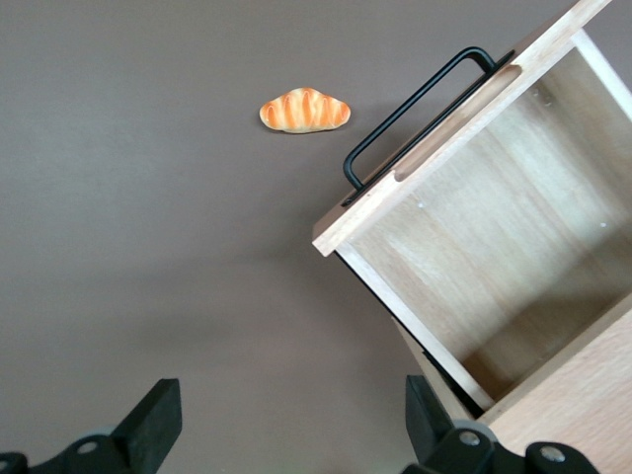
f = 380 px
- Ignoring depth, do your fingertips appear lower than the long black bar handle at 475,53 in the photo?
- Yes.
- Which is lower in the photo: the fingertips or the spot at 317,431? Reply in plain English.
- The spot at 317,431 is lower in the photo.
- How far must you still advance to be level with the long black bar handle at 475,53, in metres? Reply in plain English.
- Projected onto the approach axis, the distance from the fingertips to the long black bar handle at 475,53 comes to 0.21 m.
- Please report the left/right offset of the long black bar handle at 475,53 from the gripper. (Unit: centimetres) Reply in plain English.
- Lining my fingers up with the long black bar handle at 475,53 takes a sideways move of 15 cm right.
